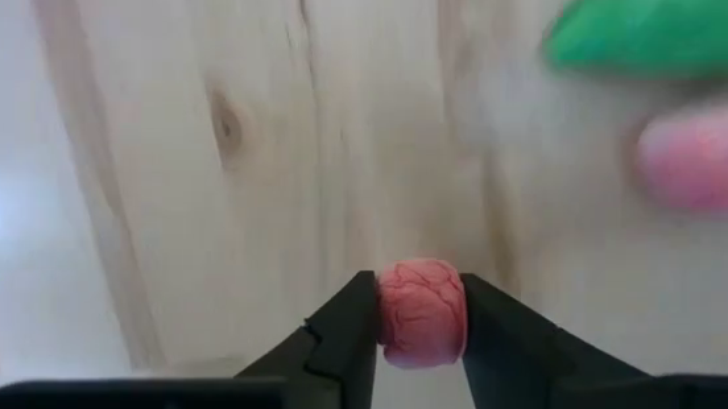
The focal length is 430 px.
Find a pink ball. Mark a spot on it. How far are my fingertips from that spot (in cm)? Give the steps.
Where the fingertips would meet: pixel (416, 291), depth ≈ 11.0 cm
Pink ball: pixel (714, 151), depth ≈ 11.0 cm
Ahead = object depth - fingertip depth = 11.0 - 11.0 = 0.0 cm
Right of the fingertips ≈ 7.8 cm
Down from the fingertips ≈ -3.6 cm
Total distance = √(ahead² + right² + down²) = √(0.0² + 7.8² + (-3.6)²) = 8.6 cm
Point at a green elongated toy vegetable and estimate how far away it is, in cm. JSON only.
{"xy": [653, 25], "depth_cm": 10.7}
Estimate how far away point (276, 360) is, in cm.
6.2
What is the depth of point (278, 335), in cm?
15.2
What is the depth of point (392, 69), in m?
0.141
